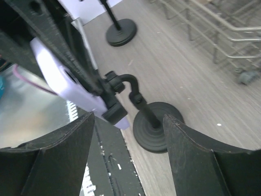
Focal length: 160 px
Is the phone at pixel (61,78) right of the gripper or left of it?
Left

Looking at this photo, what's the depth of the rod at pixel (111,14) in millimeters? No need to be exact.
Around 464 millimetres

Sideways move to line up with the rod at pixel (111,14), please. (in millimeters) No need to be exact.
Left: 57 millimetres

